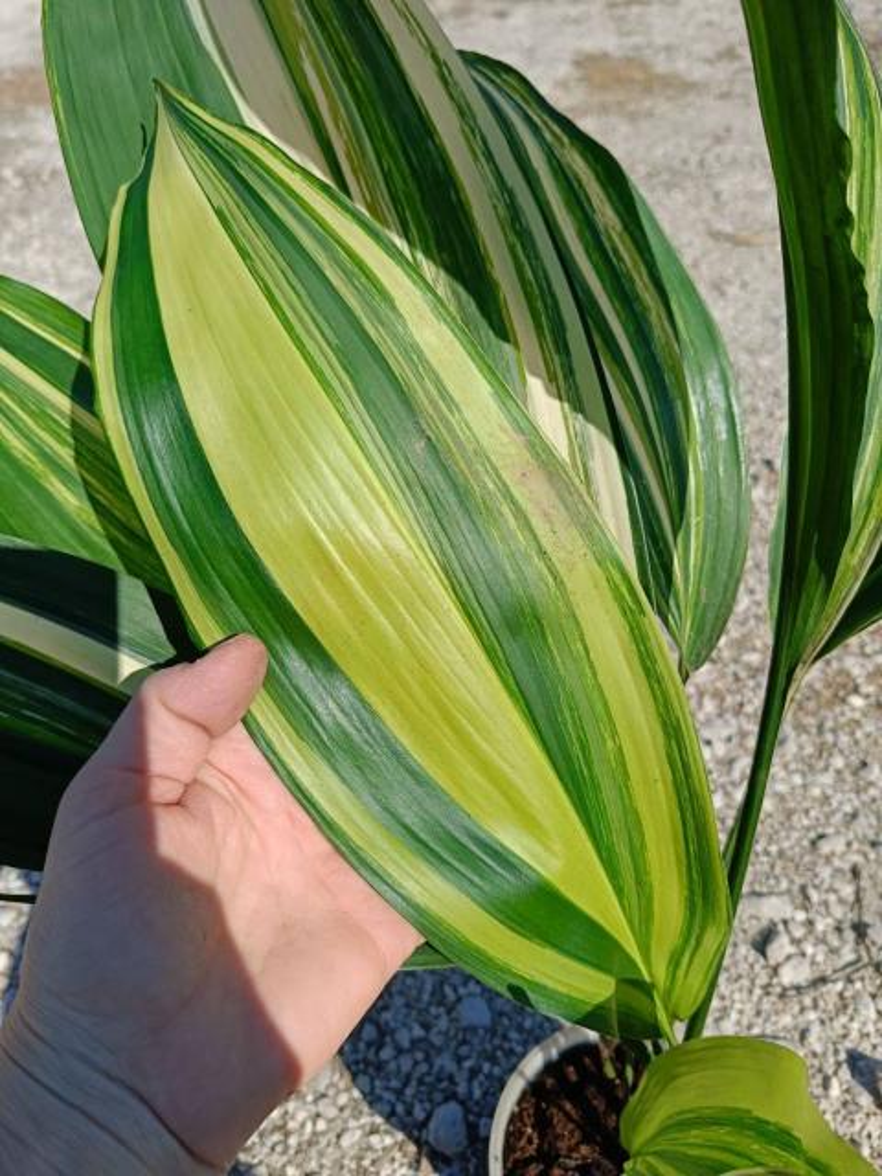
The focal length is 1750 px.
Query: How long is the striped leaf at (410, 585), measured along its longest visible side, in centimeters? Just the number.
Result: 29.3
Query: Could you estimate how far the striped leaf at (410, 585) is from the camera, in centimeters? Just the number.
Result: 48.7
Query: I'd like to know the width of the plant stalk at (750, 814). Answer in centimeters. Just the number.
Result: 0.6
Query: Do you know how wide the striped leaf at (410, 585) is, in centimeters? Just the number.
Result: 10.9
